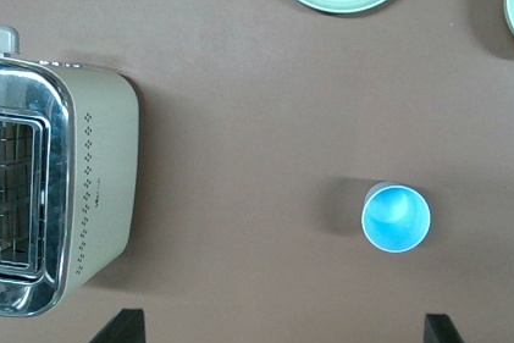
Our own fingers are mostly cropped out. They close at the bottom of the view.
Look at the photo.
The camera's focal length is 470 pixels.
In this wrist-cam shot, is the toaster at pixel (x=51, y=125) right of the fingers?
Nope
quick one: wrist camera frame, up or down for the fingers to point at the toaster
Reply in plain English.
Up, toward the toaster.
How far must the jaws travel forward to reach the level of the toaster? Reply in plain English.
Around 27.6 cm forward.
